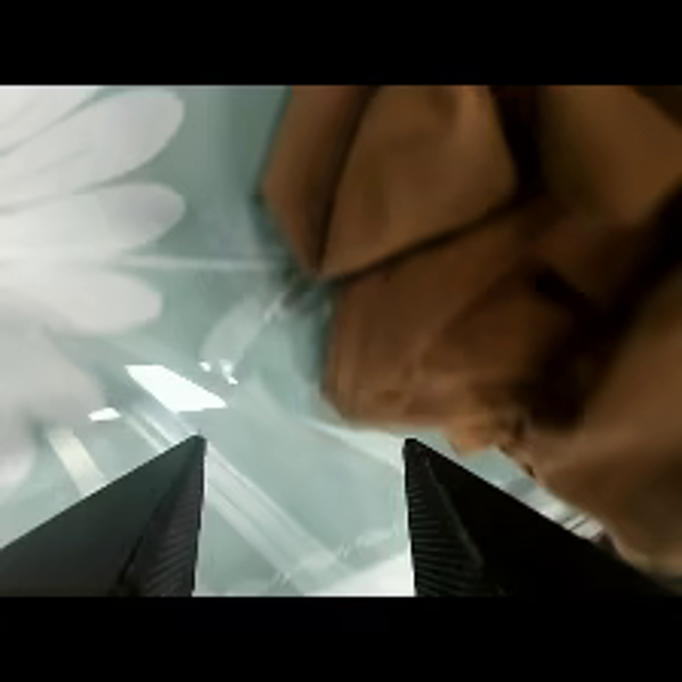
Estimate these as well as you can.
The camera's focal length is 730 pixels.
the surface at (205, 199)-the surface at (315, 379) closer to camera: surface at (205, 199)
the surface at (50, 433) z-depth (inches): 6.1
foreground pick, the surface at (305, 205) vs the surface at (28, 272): surface at (28, 272)
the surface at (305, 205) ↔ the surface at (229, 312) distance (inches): 1.2
